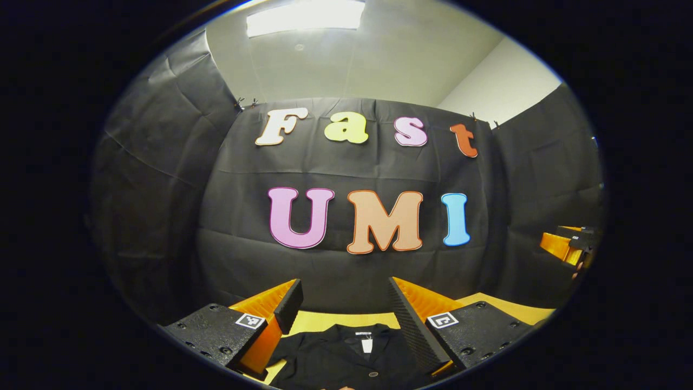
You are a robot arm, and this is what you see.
[request] In this picture, how far from the camera is the yellow table seen at (x=319, y=320)?
[reply] 49.2cm
[request] Measure the straight-line distance from pixel (x=277, y=260) to pixel (x=397, y=116).
[reply] 101.5cm
[request] Do you think pixel (x=397, y=116) or pixel (x=215, y=183) is closer to the camera?
[reply] Pixel (x=215, y=183)
[request] is pixel (x=437, y=138) more distant from the lens than pixel (x=277, y=260)
Answer yes or no.
[reply] Yes
[request] Next, the distance between pixel (x=348, y=79) and the yellow table seen at (x=319, y=320).
[reply] 246.4cm
